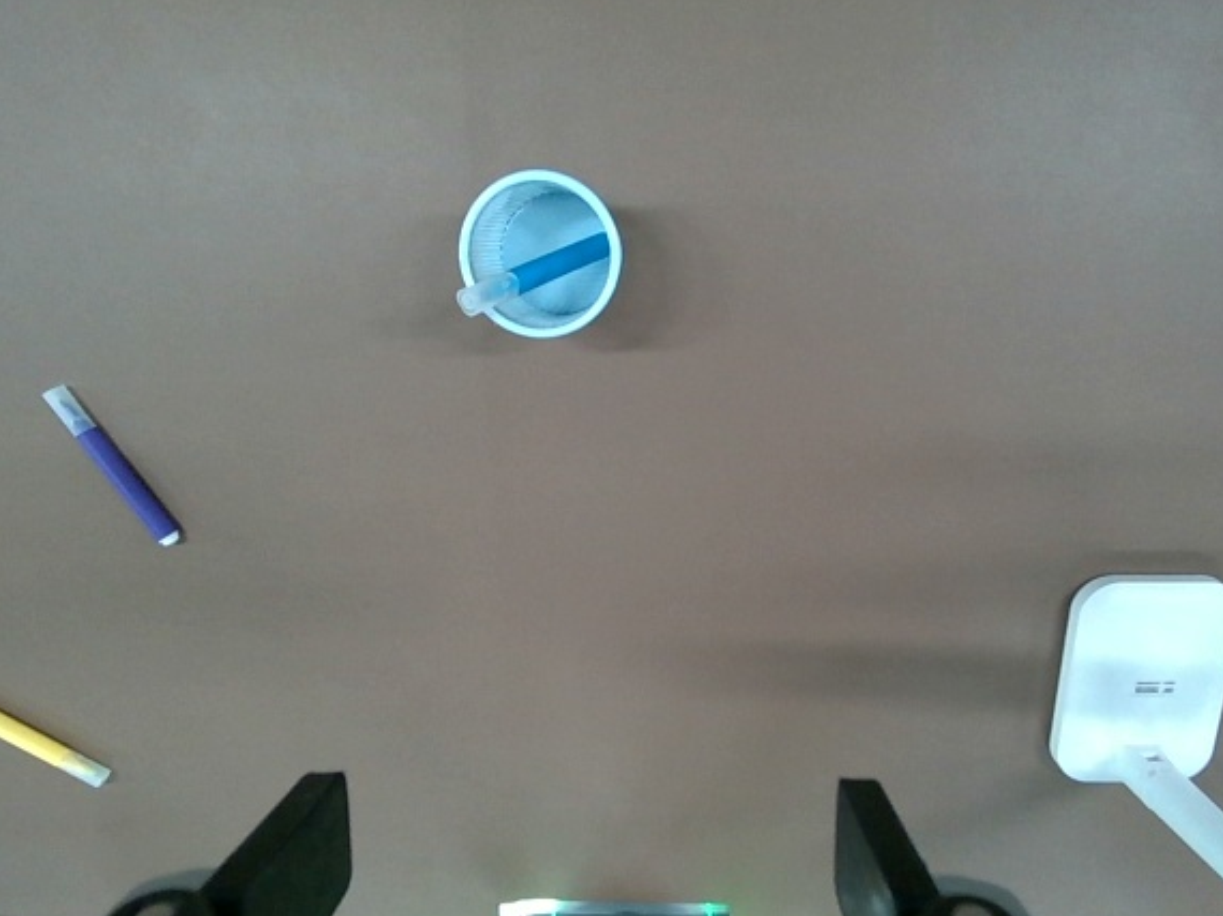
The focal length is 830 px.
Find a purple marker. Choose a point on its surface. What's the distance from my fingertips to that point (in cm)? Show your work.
Where the fingertips would meet: pixel (600, 799), depth ≈ 16.4 cm
Purple marker: pixel (104, 451), depth ≈ 59.1 cm
Ahead = object depth − fingertip depth = 59.1 − 16.4 = 42.7 cm
Right of the fingertips ≈ -38.5 cm
Down from the fingertips ≈ -9.2 cm
Distance = √(ahead² + right² + down²) = √(42.7² + (-38.5)² + (-9.2)²) = 58.2 cm
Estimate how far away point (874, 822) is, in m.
0.129
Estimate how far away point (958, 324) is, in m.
0.559
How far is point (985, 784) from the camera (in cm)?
66.3
